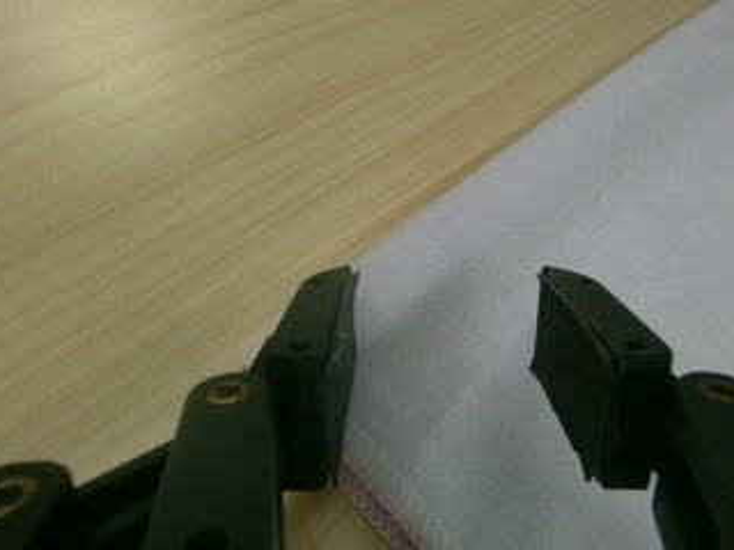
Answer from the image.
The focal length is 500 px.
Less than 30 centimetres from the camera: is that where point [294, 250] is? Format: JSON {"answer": true}
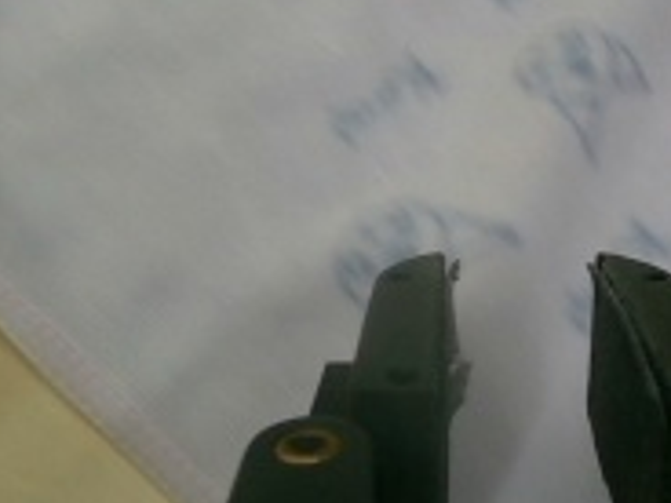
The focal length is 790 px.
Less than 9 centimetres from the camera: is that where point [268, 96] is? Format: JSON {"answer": false}
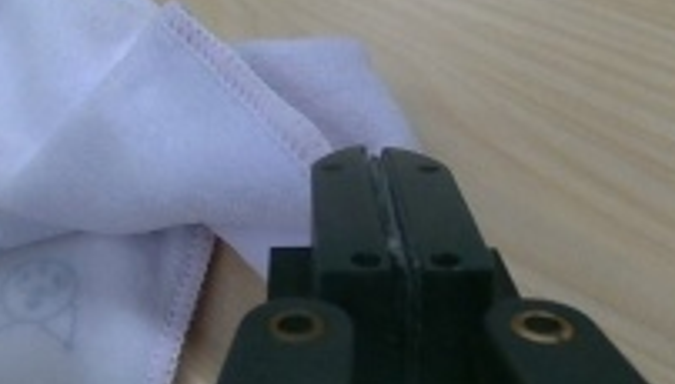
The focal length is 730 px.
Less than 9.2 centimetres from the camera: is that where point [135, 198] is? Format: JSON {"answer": false}
